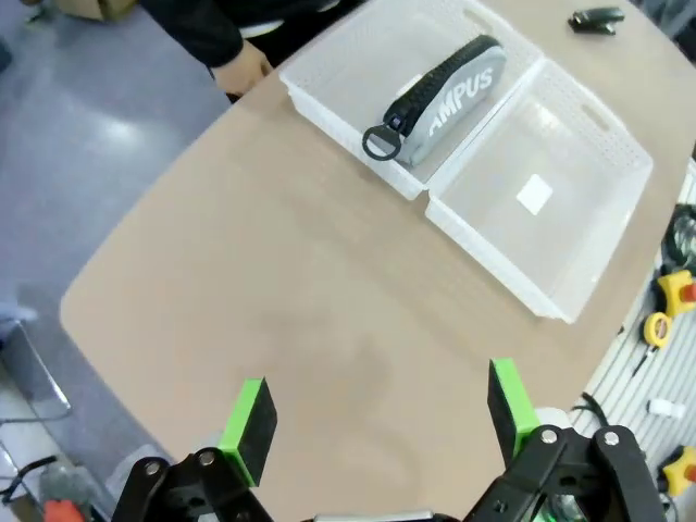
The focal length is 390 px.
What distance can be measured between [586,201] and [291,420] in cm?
48.5

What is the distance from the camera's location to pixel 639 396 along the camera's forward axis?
57.8cm

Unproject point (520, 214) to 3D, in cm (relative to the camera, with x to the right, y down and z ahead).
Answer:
(21.8, -6.8, 47.5)

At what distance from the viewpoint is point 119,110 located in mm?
1441

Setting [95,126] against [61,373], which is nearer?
[61,373]

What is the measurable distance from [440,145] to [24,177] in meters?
1.891

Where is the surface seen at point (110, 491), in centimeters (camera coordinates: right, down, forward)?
(-94.0, 87.2, 116.3)

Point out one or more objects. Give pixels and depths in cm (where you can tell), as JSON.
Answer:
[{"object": "stapler", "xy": [597, 17], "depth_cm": 50.4}, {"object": "black ring", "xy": [381, 143]}, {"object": "pouch", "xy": [451, 91]}]

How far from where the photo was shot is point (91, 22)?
5.005 ft

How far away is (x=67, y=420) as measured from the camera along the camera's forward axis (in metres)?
1.213

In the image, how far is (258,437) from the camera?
12.0 cm

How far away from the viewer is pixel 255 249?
454mm

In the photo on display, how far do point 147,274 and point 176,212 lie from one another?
0.085 m

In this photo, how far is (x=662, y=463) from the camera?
546 millimetres

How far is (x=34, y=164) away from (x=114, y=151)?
19.36 inches

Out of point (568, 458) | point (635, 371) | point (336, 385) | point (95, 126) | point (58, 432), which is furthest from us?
point (95, 126)

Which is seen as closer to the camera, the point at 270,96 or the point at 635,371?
the point at 270,96

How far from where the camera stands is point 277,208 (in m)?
0.463
